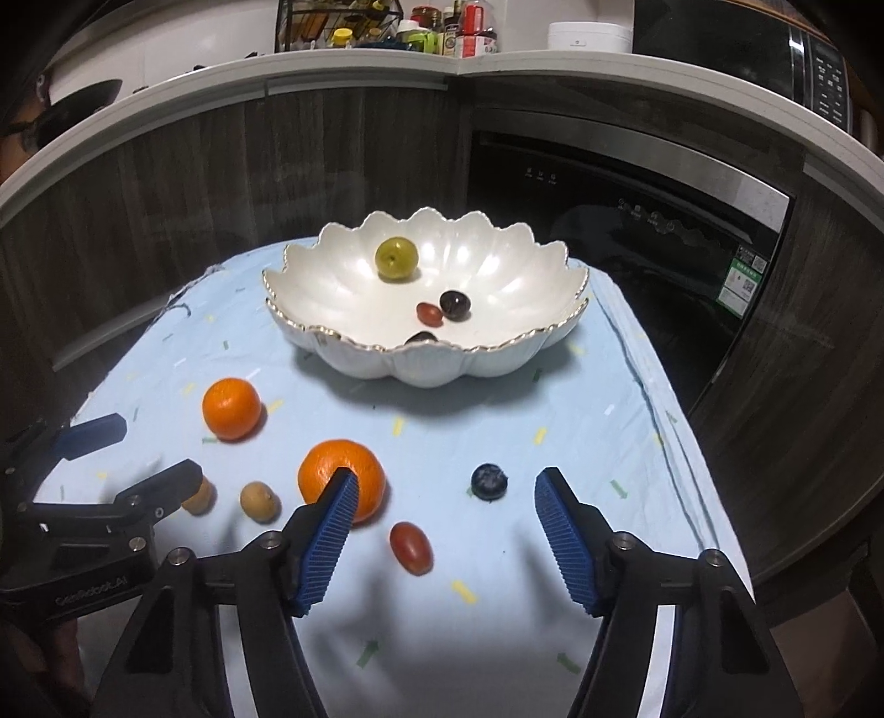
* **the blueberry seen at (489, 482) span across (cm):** 2
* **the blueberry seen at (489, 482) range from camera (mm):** 185
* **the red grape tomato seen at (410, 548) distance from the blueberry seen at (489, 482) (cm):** 6
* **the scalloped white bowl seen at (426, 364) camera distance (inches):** 8
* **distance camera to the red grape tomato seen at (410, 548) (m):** 0.15
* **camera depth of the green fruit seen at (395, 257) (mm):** 343
